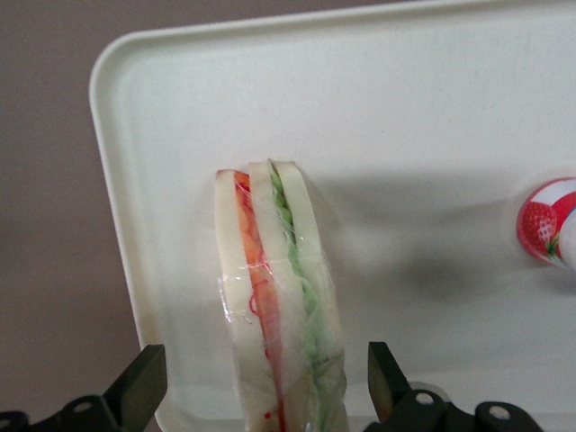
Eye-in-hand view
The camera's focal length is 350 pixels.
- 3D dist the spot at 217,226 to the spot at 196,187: 0.06 m
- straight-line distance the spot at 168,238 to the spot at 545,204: 0.21 m
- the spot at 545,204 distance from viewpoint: 0.17 m
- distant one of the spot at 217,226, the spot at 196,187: the spot at 196,187
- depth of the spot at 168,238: 0.21 m
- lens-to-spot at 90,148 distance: 0.21 m
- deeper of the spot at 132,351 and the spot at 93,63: the spot at 132,351
